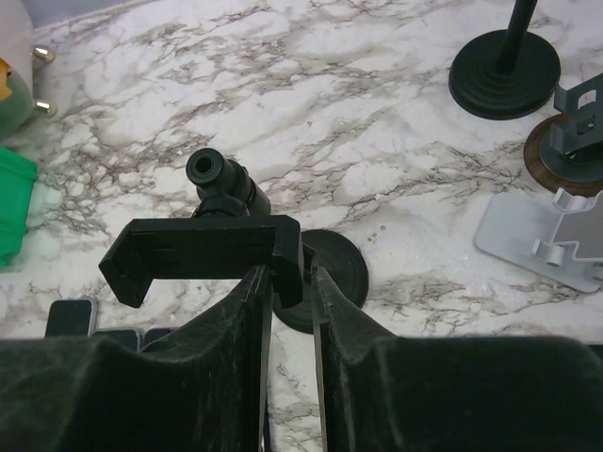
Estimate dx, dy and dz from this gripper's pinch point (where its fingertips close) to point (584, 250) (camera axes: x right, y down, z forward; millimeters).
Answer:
(223, -3, 134)

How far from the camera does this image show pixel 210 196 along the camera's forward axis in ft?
0.55

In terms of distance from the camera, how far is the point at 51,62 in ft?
2.14

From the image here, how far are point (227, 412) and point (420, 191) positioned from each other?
36.5 centimetres

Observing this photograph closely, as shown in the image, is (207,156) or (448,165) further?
(448,165)

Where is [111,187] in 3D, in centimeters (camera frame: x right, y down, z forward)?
(-27.5, -5.8, 52.4)

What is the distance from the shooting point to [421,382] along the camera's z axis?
31 mm

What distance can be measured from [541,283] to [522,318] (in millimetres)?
38

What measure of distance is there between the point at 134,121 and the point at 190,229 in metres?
0.49

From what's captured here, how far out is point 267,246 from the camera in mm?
141

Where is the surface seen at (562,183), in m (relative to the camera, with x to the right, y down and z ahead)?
(0.254, -0.045, 0.360)

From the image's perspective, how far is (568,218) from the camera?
31.4cm

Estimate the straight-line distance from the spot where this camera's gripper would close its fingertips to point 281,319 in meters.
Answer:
0.26

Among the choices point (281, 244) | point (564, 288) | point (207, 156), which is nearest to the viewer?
point (281, 244)

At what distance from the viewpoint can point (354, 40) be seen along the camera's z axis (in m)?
0.49

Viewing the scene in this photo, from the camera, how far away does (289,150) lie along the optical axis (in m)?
0.46

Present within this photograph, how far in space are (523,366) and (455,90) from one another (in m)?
0.45

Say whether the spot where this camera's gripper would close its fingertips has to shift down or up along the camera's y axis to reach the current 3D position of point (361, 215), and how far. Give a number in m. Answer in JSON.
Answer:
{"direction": "up", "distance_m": 0.035}

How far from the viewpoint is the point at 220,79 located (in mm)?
532

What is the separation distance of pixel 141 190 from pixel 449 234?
0.40m

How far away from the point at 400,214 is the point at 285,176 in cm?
14.7

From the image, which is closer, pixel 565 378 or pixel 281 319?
pixel 565 378

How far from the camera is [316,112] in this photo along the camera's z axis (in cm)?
47.1

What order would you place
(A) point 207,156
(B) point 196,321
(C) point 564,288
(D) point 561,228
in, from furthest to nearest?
(C) point 564,288, (D) point 561,228, (A) point 207,156, (B) point 196,321

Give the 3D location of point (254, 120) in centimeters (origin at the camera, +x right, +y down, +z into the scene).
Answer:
(-6.6, -14.5, 49.3)

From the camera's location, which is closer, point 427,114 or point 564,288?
point 564,288

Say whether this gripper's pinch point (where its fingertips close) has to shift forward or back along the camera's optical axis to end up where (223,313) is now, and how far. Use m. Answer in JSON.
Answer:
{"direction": "back", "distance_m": 0.053}
